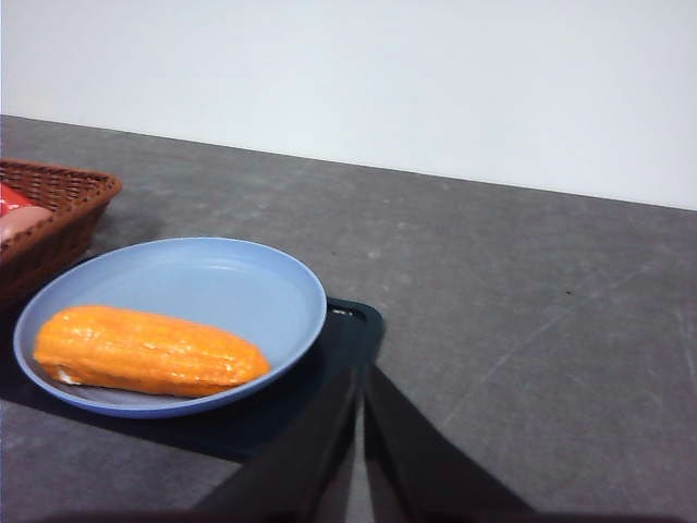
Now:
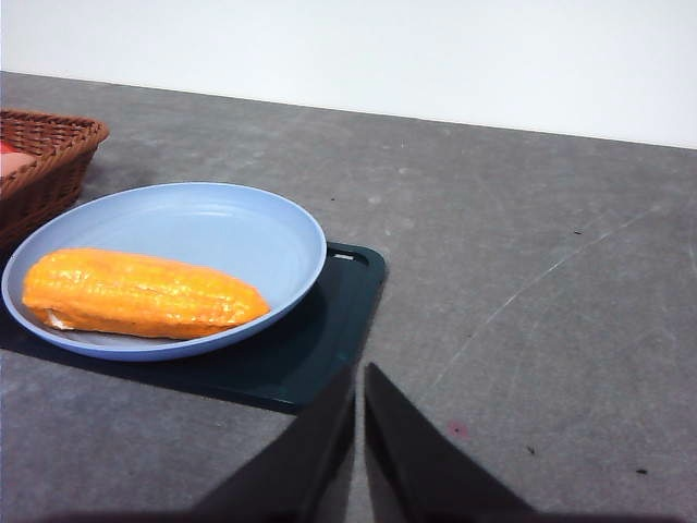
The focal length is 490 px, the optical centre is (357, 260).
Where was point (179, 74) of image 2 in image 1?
[189, 126]
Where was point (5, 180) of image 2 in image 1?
[23, 235]
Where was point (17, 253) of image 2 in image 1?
[31, 306]
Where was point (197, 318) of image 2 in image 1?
[200, 377]
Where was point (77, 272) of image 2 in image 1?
[88, 331]
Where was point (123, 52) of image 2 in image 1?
[137, 104]
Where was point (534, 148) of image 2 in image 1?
[528, 205]
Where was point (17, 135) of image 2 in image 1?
[34, 187]
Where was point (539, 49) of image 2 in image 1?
[533, 112]
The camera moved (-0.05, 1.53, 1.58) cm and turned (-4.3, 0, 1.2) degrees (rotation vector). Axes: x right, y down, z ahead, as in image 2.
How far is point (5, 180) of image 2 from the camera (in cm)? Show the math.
Same point in image 1: (23, 235)
Lens distortion: small
With the camera's turn undone = (23, 235) rotated by (4.3, 0, -1.2) degrees = (20, 205)
Parallax in y = 205 − 180 = 25 px
Pixels from centre = 205 − 260 = -55 px
Depth = (focal length × move down − pixels from centre × move ahead) ÷ parallax = (490 × 1.53 − (-55) × 1.58) ÷ 25 = (749.7 − (-86.9)) ÷ 25 = 836.6 ÷ 25 = 33.5 cm
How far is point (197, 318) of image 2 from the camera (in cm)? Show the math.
Same point in image 1: (200, 377)
Lens distortion: small
With the camera's turn undone = (200, 377) rotated by (4.3, 0, -1.2) degrees = (204, 342)
Parallax in y = 342 − 318 = 24 px
Pixels from centre = 342 − 260 = 82 px
Depth = (focal length × move down − pixels from centre × move ahead) ÷ parallax = (490 × 1.53 − 82 × 1.58) ÷ 24 = (749.7 − 129.56) ÷ 24 = 620.14 ÷ 24 = 25.8 cm
